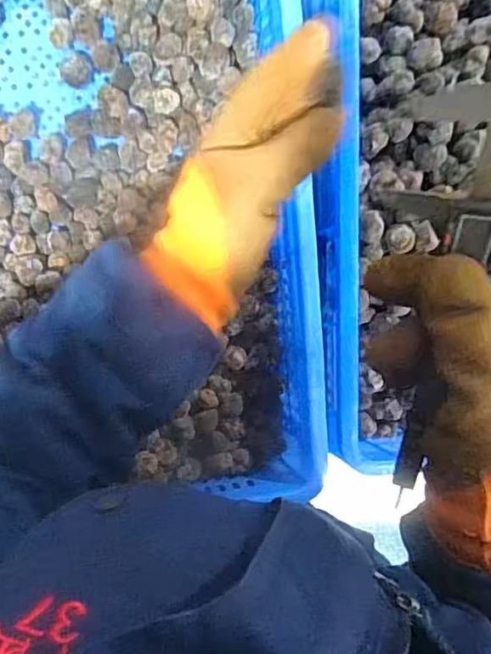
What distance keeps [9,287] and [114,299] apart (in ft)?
0.840

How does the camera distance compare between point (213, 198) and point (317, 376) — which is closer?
point (213, 198)

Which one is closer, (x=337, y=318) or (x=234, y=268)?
(x=234, y=268)

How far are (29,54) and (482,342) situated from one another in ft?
1.613

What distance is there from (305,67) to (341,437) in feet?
1.037

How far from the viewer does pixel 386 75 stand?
0.562m

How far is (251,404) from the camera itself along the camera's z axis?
21.54 inches

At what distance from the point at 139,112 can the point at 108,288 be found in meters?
0.291

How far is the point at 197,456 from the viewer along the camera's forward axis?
1.738ft

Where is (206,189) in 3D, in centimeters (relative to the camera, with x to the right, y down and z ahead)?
(-2.5, -7.7, 31.8)

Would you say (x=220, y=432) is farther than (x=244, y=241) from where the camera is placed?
Yes

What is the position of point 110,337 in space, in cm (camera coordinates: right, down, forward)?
(-8.0, 0.8, 29.2)

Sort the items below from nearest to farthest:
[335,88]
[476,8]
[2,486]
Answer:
[2,486], [335,88], [476,8]

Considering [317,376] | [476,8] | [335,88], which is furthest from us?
[476,8]

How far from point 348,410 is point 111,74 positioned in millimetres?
401

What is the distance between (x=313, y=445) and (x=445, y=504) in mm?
225

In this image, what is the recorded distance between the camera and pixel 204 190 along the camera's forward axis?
12.54 inches

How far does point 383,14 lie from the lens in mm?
572

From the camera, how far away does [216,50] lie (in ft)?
1.735

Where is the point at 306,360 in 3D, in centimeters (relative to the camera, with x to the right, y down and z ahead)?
(5.6, 3.7, 50.9)

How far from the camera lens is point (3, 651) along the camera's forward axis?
0.131 meters

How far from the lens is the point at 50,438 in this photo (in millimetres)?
286

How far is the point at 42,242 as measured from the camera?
0.515 m
